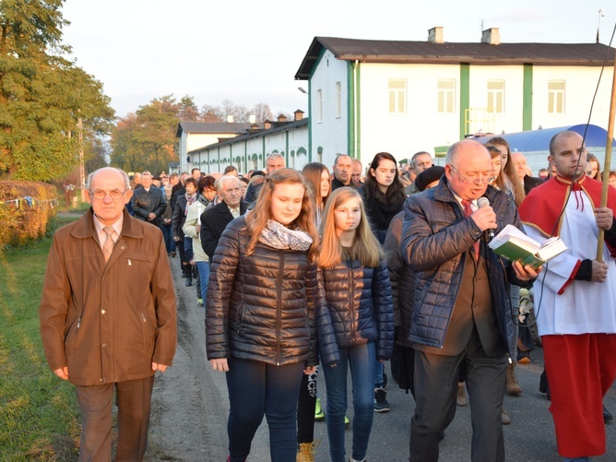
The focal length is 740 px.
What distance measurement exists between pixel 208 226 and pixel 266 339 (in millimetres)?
3933

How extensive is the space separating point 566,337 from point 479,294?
998mm

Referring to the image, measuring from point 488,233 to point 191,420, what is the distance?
10.3 feet

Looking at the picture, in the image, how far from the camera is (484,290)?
4.16m

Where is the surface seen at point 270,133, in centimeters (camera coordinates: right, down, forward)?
(-238, -624, 4695)

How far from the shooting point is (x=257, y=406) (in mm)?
4357

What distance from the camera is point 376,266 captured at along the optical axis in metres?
4.97

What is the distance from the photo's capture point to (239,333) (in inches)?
171

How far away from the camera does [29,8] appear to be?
29.5 m

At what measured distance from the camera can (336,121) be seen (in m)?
35.6

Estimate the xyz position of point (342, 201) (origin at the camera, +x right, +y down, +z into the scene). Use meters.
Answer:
(0.23, -0.20, 4.92)

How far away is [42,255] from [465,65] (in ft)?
75.3

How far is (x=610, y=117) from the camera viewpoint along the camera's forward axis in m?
4.41

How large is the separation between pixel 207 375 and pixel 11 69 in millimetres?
25001

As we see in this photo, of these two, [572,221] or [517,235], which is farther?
[572,221]

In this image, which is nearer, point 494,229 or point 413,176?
point 494,229

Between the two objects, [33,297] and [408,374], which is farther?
[33,297]

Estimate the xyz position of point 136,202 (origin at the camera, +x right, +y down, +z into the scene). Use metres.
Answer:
(-4.11, -0.69, 17.74)

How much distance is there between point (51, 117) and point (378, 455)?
2805 cm

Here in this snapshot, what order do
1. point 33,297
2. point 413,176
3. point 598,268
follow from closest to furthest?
point 598,268 < point 413,176 < point 33,297

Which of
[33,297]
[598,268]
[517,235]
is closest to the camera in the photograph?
[517,235]

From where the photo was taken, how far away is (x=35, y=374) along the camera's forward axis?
23.3 feet

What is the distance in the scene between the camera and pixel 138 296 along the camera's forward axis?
434cm
